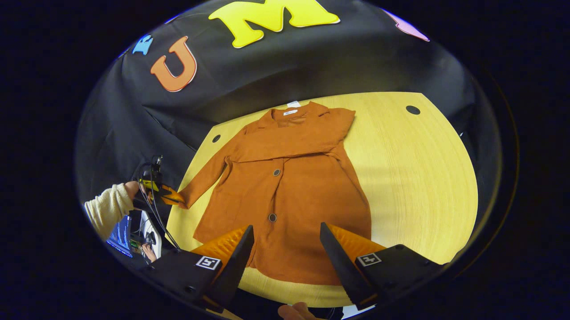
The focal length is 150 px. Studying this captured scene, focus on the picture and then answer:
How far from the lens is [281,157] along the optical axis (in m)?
0.383

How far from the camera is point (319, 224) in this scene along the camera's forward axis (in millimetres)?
250

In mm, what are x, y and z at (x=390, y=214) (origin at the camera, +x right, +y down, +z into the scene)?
(202, 112, 205)

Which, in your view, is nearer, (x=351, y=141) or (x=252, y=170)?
(x=351, y=141)

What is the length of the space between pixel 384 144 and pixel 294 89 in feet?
1.292

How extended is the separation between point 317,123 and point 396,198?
31.8cm

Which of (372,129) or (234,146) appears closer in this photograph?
(372,129)

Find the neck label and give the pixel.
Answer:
[289, 112]

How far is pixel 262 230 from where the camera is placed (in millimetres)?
271

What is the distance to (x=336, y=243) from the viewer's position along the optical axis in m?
0.097

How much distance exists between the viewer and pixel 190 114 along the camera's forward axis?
2.057 feet

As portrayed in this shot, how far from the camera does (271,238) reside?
0.846ft

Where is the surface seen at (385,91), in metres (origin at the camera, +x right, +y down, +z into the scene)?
(0.411, -0.335, 0.409)

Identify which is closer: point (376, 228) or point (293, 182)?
point (376, 228)

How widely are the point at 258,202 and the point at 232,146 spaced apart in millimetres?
306

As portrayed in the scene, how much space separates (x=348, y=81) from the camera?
0.409 metres

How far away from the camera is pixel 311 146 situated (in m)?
0.357

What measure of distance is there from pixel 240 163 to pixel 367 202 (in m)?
0.384
